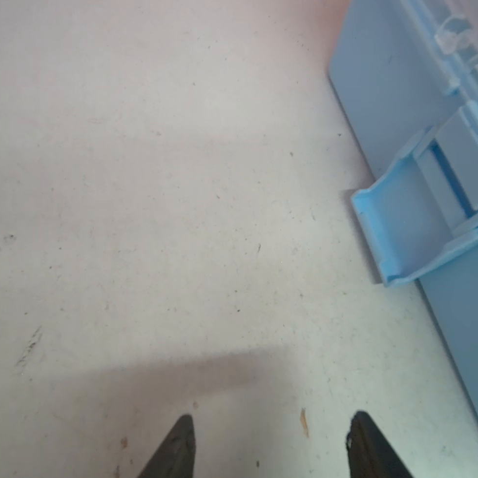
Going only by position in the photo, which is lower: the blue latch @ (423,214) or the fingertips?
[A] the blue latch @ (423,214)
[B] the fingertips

B

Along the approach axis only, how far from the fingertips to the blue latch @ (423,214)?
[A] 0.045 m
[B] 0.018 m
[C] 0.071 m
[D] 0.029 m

C

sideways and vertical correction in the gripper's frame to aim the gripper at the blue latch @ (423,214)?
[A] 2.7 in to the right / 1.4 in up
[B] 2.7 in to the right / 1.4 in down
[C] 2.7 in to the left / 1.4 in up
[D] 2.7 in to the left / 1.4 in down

A

